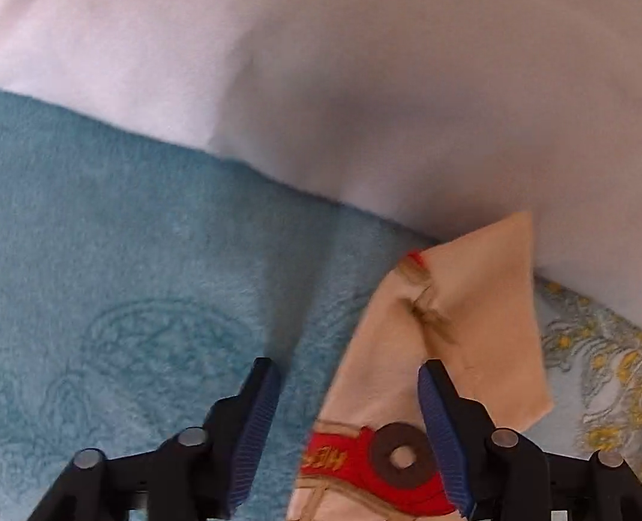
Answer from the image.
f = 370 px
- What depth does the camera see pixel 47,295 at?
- 12.3 cm
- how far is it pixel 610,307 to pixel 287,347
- 17.2 cm
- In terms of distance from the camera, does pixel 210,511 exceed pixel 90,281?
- no
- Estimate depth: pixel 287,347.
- 13.9 cm
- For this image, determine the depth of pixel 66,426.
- 12.1 cm
